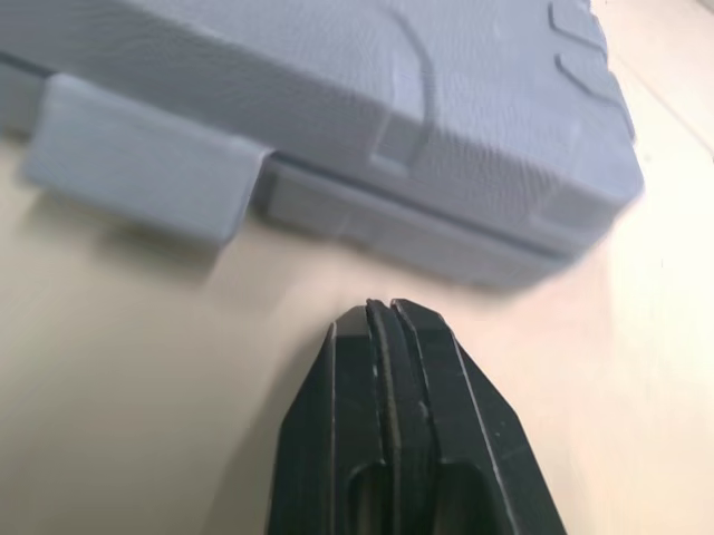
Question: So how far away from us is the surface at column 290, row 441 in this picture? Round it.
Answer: 0.06 m.

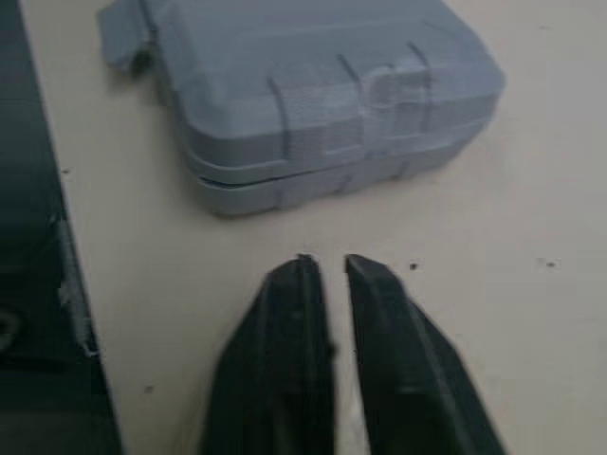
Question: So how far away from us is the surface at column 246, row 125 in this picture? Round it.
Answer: 0.10 m.

